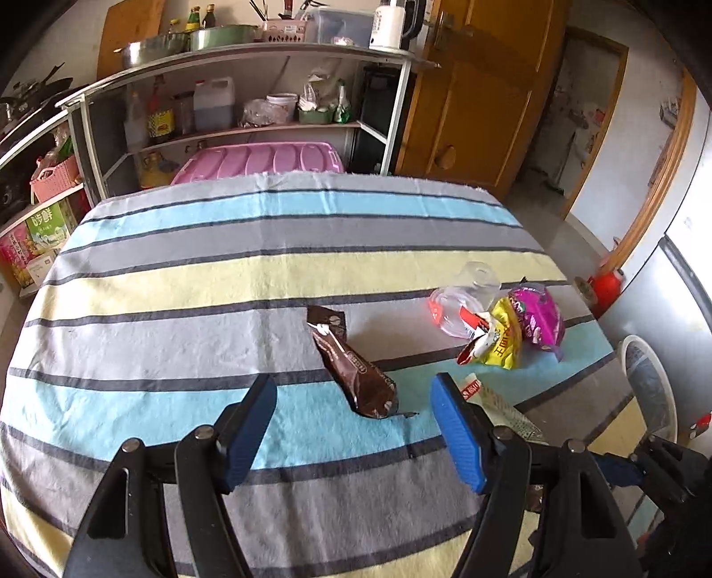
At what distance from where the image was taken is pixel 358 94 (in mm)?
953

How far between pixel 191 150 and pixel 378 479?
1203 millimetres

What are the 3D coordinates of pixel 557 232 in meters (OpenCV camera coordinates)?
(1.585, -0.569, 1.624)

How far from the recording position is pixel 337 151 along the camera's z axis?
1.103 meters

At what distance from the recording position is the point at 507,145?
1.064m

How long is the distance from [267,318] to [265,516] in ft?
0.374

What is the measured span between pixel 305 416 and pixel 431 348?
8.8cm

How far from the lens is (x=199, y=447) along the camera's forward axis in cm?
6.4

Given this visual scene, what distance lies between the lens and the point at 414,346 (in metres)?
0.167

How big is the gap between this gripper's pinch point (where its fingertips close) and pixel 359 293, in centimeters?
7.3

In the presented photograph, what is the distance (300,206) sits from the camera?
0.251 m

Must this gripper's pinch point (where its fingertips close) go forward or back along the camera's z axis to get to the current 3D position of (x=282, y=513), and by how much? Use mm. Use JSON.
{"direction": "back", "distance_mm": 35}

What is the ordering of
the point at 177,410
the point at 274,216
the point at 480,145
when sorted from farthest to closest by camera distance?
the point at 480,145
the point at 274,216
the point at 177,410

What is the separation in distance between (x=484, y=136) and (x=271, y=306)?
52.49 inches

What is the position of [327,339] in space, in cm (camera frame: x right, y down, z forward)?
(-1.3, 1.8, 14.4)

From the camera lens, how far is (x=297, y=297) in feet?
0.586

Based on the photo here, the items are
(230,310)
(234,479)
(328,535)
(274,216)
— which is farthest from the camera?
(274,216)

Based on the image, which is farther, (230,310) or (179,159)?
(179,159)

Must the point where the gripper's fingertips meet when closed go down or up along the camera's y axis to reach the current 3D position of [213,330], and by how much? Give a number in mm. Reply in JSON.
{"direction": "up", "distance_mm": 20}

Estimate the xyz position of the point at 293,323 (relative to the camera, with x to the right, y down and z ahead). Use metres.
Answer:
(-0.036, 0.011, 0.165)

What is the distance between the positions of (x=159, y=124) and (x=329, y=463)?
1.153 meters

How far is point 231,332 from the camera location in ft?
0.504

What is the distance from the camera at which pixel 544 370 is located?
16.6cm

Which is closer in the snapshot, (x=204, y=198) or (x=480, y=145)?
(x=204, y=198)

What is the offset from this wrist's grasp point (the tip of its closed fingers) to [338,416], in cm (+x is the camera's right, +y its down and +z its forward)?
(-0.7, 2.2, 0.2)

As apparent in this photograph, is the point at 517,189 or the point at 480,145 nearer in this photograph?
the point at 480,145

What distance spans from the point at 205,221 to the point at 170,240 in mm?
39
